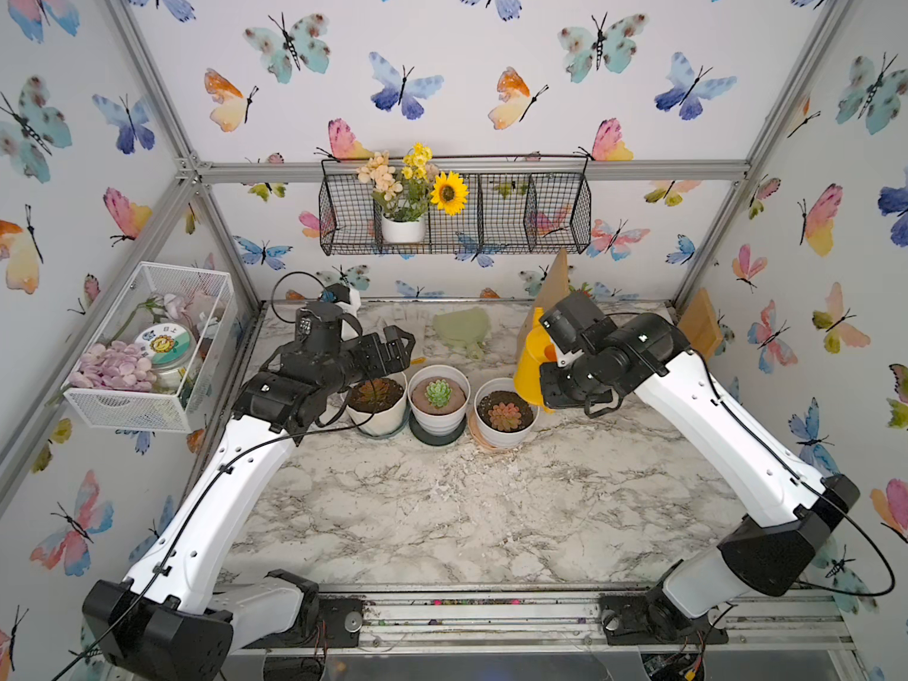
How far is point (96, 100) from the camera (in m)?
0.727
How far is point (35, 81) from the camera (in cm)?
63.1
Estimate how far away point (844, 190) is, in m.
0.747
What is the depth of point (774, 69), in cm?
82.5
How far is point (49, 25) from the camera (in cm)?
64.4
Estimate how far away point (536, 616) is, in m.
0.767
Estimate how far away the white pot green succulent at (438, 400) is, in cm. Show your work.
Opposite edges: (438, 363), (438, 436)
True size ≈ 15.2 cm
Apparent size = 436 − 363 = 73 px
Focal length ≈ 450 px
Distance = focal length × true size ÷ apparent size = 450 × 15.2 ÷ 73 = 93.7 cm
